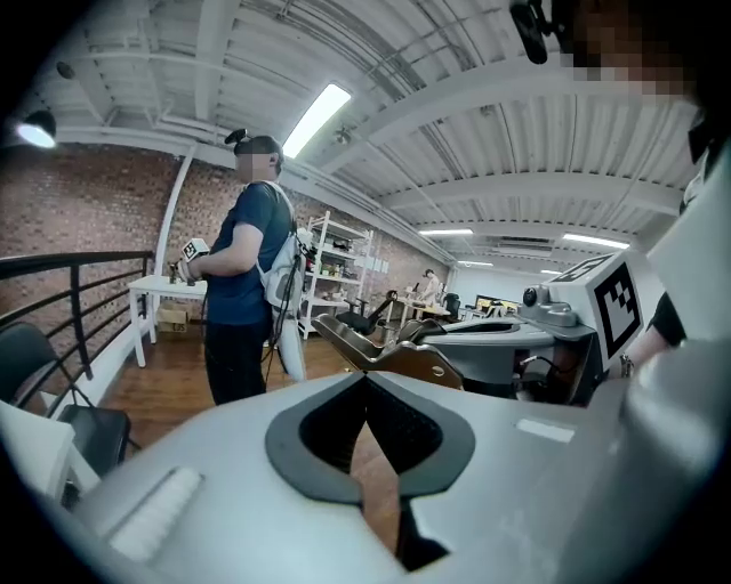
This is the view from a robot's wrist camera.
Prompt: i need the depth for the surface at x=382, y=342
Use meters.
Response: about 3.13m

Prompt: Can you measure the surface at x=478, y=249 to the surface at x=382, y=342 in meters?
Response: about 4.20m

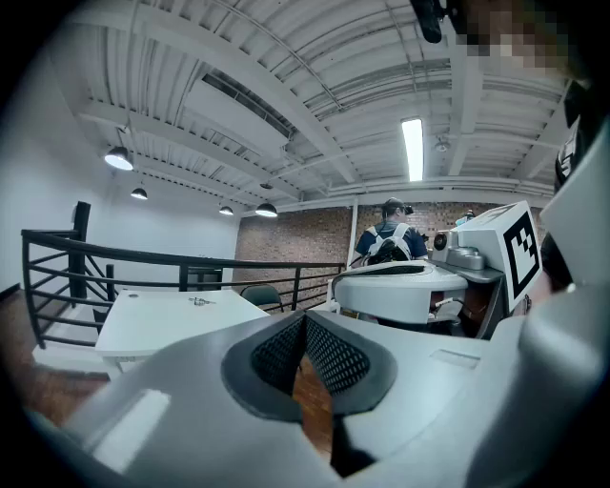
Prompt: i need the depth for the surface at x=301, y=161
Use meters.
Response: about 2.60m

Prompt: Can you measure the surface at x=347, y=228 to the surface at x=301, y=161 in meters?
Response: about 1.82m

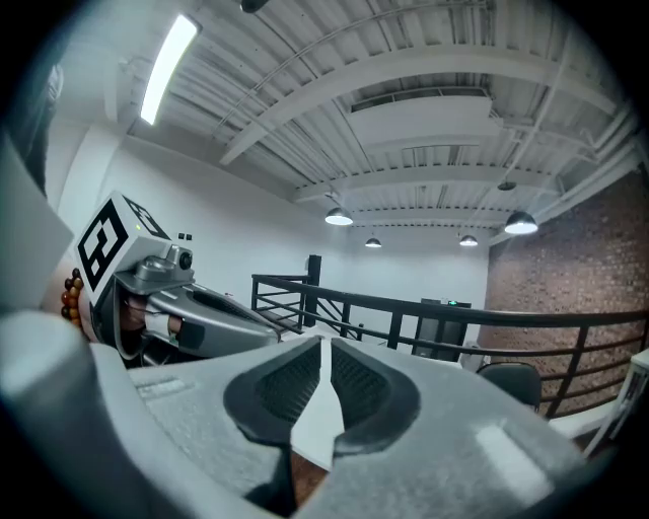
Prompt: i need the depth for the surface at x=211, y=233
Use meters.
Response: about 2.21m

Prompt: Can you measure the surface at x=211, y=233 to the surface at x=268, y=129 in meters?
Response: about 1.82m

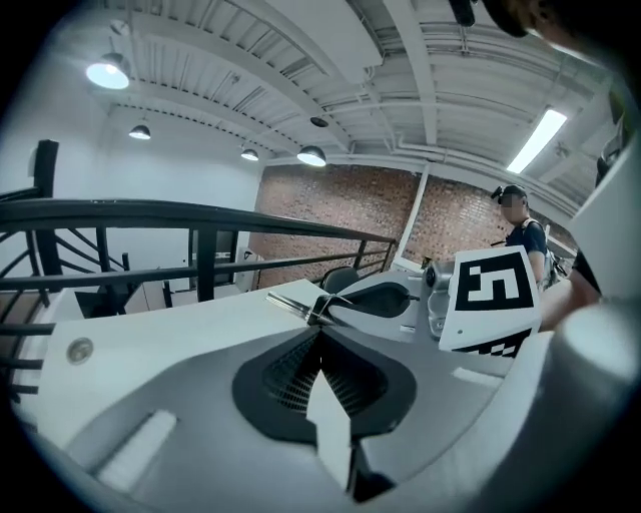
Prompt: i need the depth for the surface at x=387, y=166
Use meters.
Response: about 2.79m

Prompt: Can you measure the surface at x=346, y=162 to the surface at x=444, y=264 in meters?
Response: about 3.98m

